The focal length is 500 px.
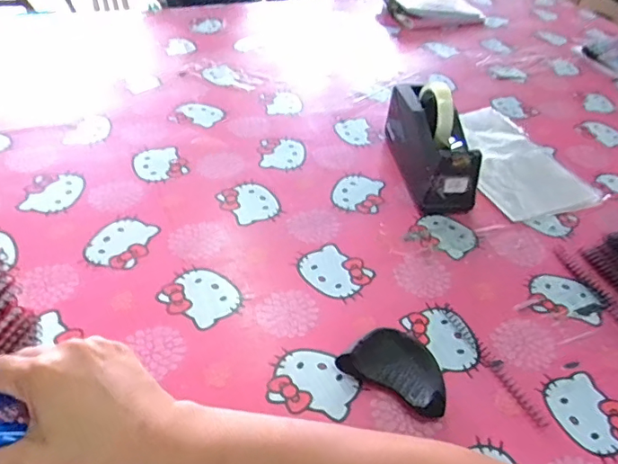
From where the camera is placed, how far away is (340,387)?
486mm

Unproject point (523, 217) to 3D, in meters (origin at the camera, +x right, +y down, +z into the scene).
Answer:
(0.306, -0.021, 0.713)

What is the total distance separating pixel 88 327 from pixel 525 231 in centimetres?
54.1

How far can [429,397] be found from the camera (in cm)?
46.1

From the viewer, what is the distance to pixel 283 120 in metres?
0.824

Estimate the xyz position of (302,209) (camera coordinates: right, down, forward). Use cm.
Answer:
(-0.9, -2.9, 66.8)

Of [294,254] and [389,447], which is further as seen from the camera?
[294,254]

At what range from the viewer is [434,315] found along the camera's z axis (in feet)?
1.816

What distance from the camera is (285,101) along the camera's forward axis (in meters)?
0.873

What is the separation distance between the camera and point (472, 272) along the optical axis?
606 mm

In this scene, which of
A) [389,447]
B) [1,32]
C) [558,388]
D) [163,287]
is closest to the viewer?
[389,447]

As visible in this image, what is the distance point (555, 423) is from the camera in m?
0.474

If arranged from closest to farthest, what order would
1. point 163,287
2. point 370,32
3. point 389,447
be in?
1. point 389,447
2. point 163,287
3. point 370,32

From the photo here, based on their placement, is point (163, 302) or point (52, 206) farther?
point (52, 206)

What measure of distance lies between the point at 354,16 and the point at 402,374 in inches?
43.72

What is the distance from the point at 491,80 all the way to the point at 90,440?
0.951 meters

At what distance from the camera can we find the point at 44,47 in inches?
38.40

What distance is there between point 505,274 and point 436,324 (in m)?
0.130

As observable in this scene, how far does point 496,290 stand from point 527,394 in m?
0.134

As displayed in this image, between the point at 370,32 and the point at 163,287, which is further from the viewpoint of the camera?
the point at 370,32

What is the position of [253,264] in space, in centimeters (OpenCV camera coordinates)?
(-6.5, 3.9, 58.7)

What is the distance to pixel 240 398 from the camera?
0.470 meters

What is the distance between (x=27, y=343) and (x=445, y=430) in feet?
1.205
